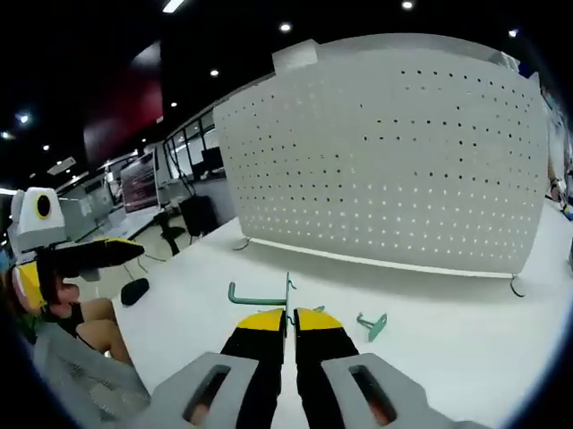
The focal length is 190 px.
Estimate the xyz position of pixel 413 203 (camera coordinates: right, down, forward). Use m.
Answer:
(0.196, -0.028, 0.253)

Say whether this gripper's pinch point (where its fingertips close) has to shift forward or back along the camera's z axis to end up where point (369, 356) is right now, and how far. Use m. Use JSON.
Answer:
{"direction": "back", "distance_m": 0.074}

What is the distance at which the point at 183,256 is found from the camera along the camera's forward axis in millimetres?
502

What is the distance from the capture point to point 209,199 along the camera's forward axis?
2432 millimetres

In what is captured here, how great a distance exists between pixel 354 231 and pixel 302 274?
0.427ft

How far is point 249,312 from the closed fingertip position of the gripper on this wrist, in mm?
200

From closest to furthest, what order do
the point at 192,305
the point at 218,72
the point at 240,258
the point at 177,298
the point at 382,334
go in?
the point at 382,334 → the point at 192,305 → the point at 177,298 → the point at 240,258 → the point at 218,72

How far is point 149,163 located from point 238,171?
46.7cm

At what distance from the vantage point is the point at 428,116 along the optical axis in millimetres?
182

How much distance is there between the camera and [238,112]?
1.161 ft

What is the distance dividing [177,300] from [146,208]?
0.515m

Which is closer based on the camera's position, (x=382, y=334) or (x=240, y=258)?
(x=382, y=334)

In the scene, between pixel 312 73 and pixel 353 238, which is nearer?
pixel 312 73

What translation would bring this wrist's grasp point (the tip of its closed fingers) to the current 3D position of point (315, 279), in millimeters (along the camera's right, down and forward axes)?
(37, 53, 210)

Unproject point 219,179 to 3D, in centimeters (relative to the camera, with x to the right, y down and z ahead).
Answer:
(-86.5, -51.9, 219.7)

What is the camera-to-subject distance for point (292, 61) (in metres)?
2.000

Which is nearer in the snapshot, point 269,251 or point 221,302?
point 221,302

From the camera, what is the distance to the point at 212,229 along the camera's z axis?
2487mm

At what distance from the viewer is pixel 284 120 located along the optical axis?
31.1 centimetres

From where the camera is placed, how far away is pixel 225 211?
2376 mm

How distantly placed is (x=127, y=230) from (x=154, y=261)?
1.983 metres

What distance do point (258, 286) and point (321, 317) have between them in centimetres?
27.5

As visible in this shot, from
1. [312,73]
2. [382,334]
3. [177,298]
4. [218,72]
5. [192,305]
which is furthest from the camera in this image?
[218,72]

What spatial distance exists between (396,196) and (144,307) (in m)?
0.548

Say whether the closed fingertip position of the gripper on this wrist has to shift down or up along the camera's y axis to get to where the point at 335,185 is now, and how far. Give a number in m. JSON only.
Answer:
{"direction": "up", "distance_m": 0.117}

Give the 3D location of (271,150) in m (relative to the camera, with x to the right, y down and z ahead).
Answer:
(-0.035, -0.140, 0.356)

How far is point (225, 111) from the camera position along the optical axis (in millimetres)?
371
